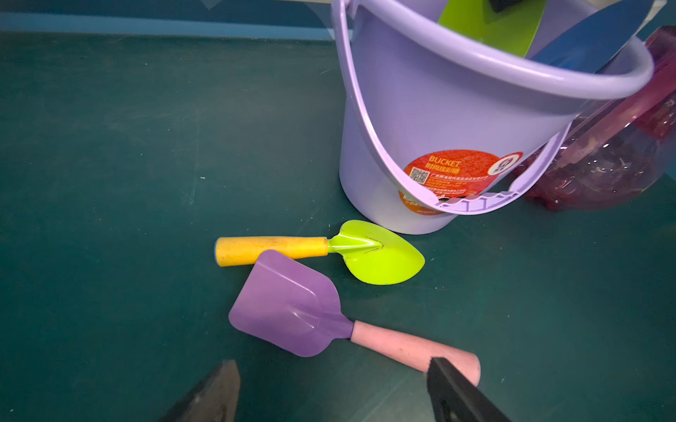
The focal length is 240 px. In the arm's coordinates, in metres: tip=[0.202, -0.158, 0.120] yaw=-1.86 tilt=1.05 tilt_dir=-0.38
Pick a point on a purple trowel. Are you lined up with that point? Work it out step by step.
Purple trowel: at (289, 302)
Where the gripper would land if it went straight down: (310, 376)
Gap right in the picture ≈ -0.022 m
Gap up in the picture ≈ 0.051 m
Picture right, in the arm's axes = (cos(yaw), sin(yaw)) = (cos(-1.86), sin(-1.86)) = (-0.285, -0.958)
Picture up, in the arm's axes = (-sin(yaw), cos(yaw)) = (0.958, -0.285)
Move = gap right · picture right + gap up · picture up = -0.022 · (-0.285, -0.958) + 0.051 · (0.958, -0.285) = (0.055, 0.007) m
Target = tip + move = (0.202, -0.158) + (0.055, 0.007) = (0.257, -0.151) m
Distance to move = √(0.055² + 0.007²) = 0.055 m
Lined up (within 0.02 m)? 0.055 ≥ 0.02, so no
